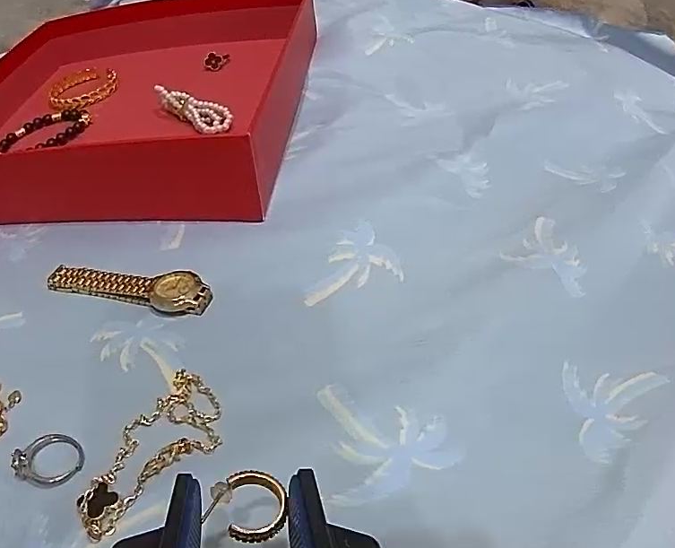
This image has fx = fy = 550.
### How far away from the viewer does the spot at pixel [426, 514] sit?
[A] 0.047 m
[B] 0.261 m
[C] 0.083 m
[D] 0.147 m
D

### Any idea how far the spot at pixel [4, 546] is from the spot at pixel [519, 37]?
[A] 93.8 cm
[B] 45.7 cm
B

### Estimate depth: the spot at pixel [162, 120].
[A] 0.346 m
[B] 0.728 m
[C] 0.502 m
A

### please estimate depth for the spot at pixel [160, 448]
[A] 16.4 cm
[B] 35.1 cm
A

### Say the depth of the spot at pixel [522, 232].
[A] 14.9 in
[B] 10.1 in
B

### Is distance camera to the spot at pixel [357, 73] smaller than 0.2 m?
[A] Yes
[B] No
B

